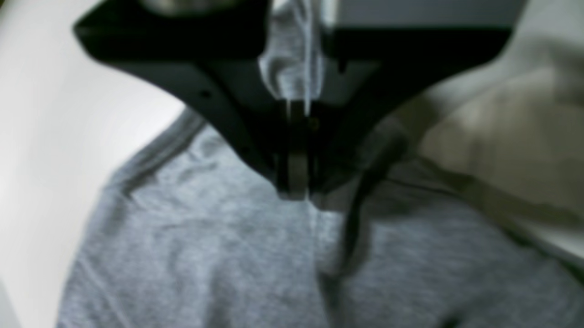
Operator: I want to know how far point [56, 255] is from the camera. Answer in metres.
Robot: approx. 0.232 metres
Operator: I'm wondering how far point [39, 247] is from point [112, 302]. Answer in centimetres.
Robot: approx. 13.8 centimetres
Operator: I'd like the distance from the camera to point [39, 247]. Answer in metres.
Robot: approx. 0.246 metres
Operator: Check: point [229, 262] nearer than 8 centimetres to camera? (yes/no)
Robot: no
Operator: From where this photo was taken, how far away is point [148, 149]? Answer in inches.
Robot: approx. 7.9 inches
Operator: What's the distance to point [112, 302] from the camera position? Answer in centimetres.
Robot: approx. 18.5 centimetres
